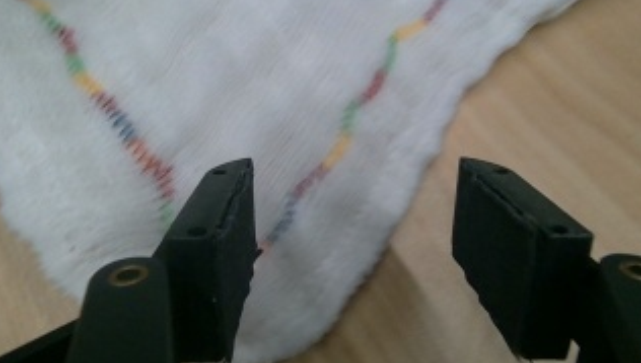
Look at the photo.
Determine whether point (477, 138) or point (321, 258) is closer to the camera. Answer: point (321, 258)
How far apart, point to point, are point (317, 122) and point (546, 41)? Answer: approx. 108 mm
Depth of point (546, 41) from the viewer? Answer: approx. 168 mm
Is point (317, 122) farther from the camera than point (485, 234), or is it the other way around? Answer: point (317, 122)
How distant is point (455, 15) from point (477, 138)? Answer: approx. 51 mm
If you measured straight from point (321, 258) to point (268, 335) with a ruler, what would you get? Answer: approx. 20 mm
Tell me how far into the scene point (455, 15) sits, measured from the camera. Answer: approx. 165 mm
